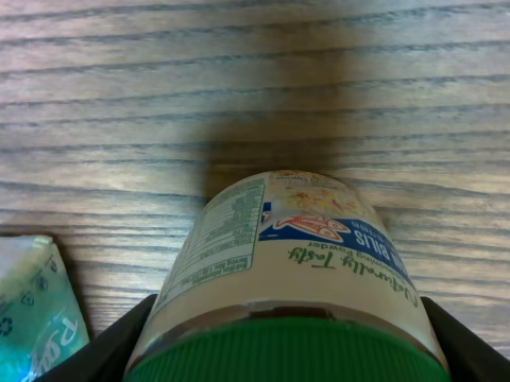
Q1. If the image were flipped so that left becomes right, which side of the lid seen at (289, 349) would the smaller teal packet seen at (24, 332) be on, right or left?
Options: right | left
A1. right

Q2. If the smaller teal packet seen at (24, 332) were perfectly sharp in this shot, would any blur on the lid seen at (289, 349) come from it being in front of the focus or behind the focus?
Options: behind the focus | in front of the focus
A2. in front of the focus

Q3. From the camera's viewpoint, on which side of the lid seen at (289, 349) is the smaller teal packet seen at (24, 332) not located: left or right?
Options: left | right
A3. right

